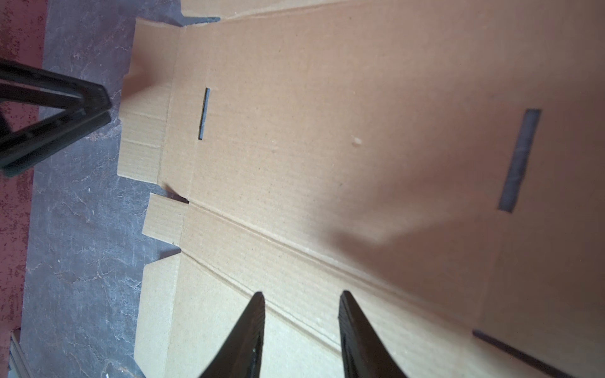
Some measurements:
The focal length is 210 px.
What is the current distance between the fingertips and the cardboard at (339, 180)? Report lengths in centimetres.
About 6.4 cm.
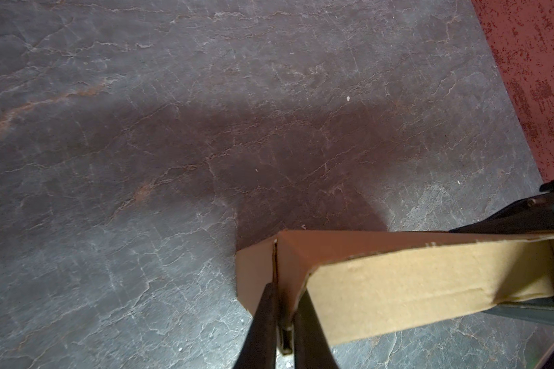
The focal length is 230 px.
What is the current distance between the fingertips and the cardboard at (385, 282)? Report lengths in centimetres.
About 5.2 cm.
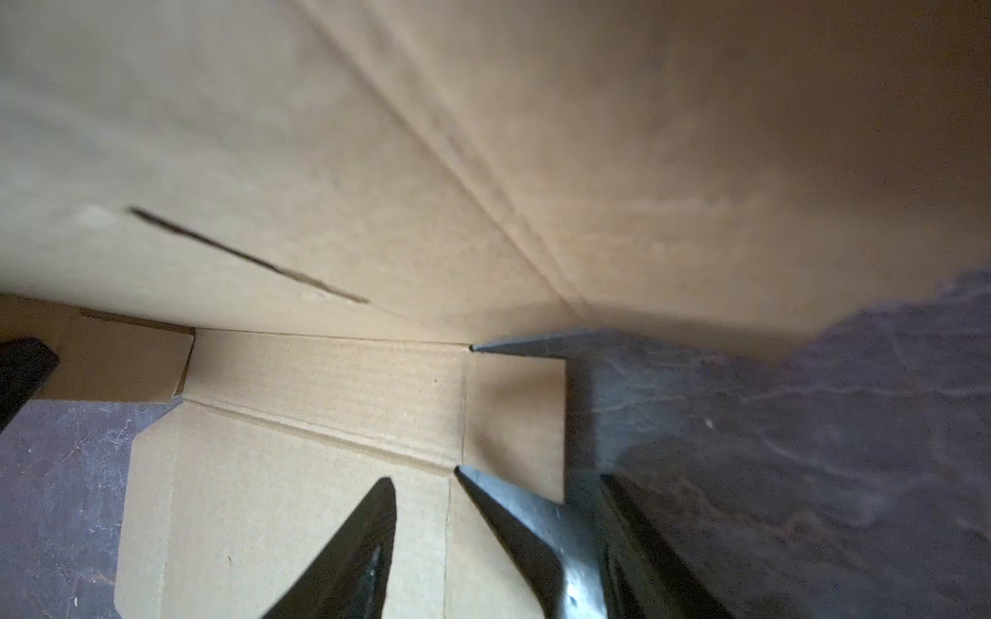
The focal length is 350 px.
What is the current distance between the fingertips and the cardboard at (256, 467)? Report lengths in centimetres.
About 14.2 cm.
